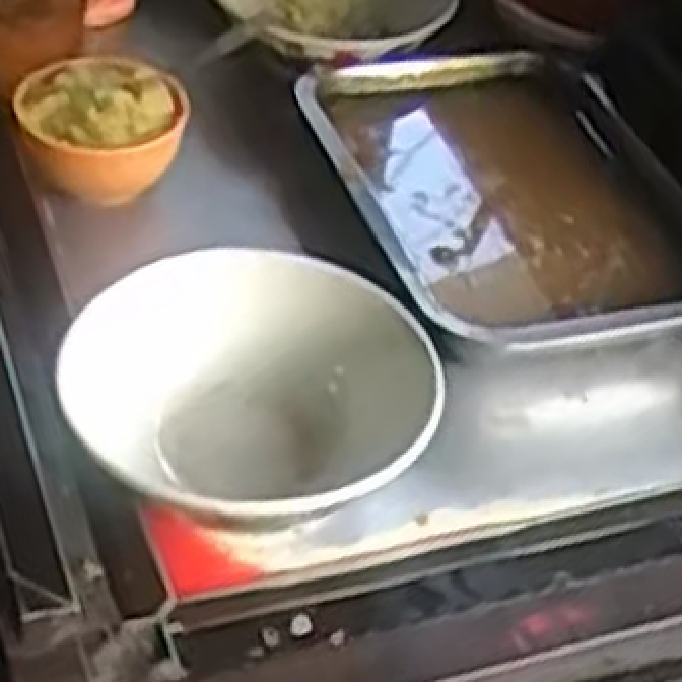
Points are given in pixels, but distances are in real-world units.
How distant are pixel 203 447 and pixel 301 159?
30.8cm

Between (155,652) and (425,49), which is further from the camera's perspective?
(425,49)

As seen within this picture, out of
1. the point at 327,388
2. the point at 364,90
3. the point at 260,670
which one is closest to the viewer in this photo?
the point at 260,670

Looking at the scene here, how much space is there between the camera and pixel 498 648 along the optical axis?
0.61 meters

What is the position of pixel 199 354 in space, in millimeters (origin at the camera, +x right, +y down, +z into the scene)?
(-62, 6, 667)

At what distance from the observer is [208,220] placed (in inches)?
32.64

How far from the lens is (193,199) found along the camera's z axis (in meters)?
0.83

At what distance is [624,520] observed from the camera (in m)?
0.68

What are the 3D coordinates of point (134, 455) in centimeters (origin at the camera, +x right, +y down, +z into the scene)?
(-8.5, 4.7, 63.1)

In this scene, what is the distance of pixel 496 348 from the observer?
2.343 feet

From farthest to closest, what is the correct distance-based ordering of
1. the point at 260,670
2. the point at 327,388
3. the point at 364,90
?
the point at 364,90, the point at 327,388, the point at 260,670

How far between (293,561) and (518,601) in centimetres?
9.5

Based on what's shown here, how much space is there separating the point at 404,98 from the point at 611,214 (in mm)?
146

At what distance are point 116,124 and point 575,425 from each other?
0.898 feet

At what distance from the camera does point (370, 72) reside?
0.86 meters

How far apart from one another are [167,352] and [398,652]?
0.16 metres

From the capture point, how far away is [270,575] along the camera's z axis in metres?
0.64

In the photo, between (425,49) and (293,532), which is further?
(425,49)

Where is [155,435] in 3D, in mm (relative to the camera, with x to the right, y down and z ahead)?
(-79, 40, 646)

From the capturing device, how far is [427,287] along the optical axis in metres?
0.70

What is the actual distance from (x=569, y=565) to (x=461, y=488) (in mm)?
57

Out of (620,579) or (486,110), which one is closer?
(620,579)

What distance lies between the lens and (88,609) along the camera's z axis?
0.61m
